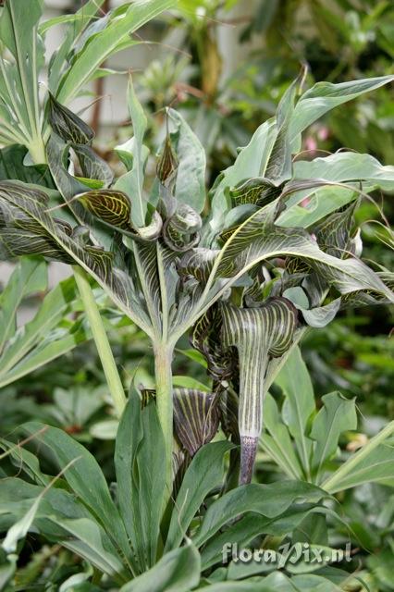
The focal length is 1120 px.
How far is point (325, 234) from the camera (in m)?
0.836
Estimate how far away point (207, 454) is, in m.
0.804
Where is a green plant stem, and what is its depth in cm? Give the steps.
Pixel: (165, 403)
Endpoints: (161, 342), (165, 505)
Size in the image = √((165 - 161)² + (505 - 342)²) = 163 px
Physical size ≈ 12.0 cm
Distance = focal length × physical size / size in the image = 1120 × 12.0 / 163 = 82.5 cm
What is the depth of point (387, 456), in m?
0.869
